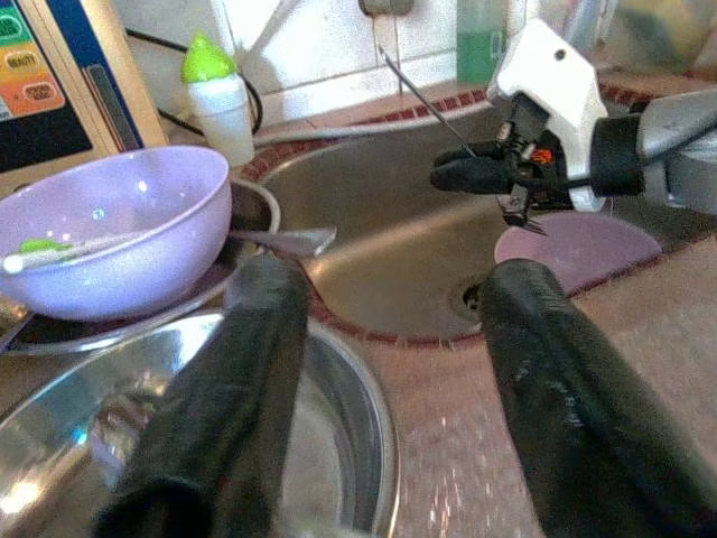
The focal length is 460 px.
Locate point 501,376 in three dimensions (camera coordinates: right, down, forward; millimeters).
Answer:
(27, 21, 88)

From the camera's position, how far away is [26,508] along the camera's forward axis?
16.3cm

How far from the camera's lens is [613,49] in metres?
0.522

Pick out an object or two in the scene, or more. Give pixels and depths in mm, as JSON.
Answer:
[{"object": "purple plate", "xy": [577, 248], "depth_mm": 430}]

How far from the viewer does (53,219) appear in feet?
0.901

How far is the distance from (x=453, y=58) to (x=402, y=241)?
249mm

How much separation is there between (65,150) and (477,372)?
1.020 ft

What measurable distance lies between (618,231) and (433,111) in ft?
0.761

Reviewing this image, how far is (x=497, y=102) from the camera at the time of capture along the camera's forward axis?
0.282m

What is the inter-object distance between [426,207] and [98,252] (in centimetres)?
40.8

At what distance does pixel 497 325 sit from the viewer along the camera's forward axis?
94mm

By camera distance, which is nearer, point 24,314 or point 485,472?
point 485,472

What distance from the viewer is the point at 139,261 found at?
8.41 inches

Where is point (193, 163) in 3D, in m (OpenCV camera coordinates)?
(-0.112, -0.070, 0.298)

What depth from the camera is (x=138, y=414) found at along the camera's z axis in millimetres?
186

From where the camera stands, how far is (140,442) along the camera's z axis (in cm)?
6.1

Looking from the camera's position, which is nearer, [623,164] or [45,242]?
[45,242]

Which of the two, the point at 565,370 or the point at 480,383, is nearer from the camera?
the point at 565,370
